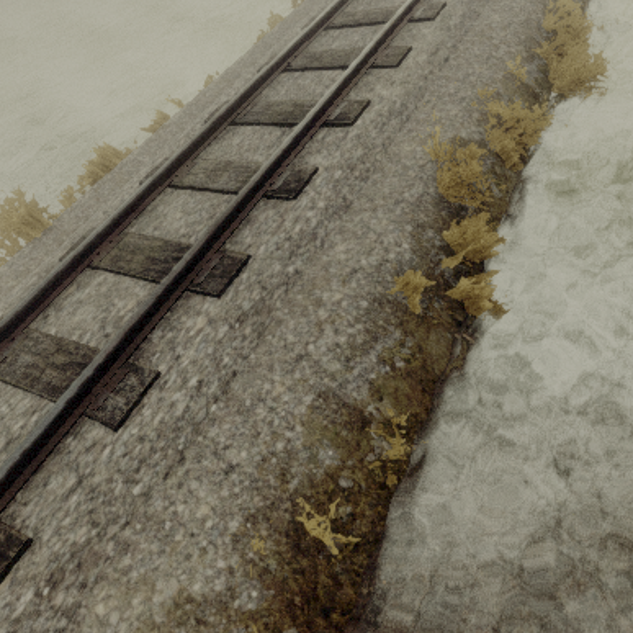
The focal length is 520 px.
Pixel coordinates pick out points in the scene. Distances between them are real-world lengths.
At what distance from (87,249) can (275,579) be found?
418cm

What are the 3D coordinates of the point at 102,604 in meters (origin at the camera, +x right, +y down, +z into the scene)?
(-1.35, 1.84, 3.77)

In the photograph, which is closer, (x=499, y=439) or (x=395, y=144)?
(x=499, y=439)

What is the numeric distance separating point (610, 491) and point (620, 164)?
402 cm

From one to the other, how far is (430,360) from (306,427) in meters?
1.24

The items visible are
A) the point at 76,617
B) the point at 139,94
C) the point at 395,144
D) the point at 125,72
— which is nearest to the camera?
the point at 76,617

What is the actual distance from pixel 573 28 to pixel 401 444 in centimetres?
663

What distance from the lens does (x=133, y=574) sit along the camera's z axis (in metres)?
3.82

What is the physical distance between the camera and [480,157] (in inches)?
221

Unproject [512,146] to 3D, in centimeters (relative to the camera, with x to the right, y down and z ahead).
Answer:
(215, -186, 533)

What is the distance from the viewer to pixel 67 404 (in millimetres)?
4564

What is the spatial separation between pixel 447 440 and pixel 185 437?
208cm

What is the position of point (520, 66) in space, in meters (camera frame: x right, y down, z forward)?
(2.72, -3.32, 6.40)

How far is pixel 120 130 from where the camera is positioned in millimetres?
11110

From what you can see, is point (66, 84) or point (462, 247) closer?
point (462, 247)

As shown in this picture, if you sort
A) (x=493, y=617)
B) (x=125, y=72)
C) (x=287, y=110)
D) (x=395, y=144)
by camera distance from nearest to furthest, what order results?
(x=493, y=617) → (x=395, y=144) → (x=287, y=110) → (x=125, y=72)

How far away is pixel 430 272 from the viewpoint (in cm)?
485

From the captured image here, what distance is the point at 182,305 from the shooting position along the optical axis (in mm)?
5202

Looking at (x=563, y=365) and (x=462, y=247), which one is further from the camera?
(x=462, y=247)

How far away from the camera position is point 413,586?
369 centimetres

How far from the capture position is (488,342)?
15.6 ft

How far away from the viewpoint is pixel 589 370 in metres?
4.22

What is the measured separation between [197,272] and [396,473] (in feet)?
8.92
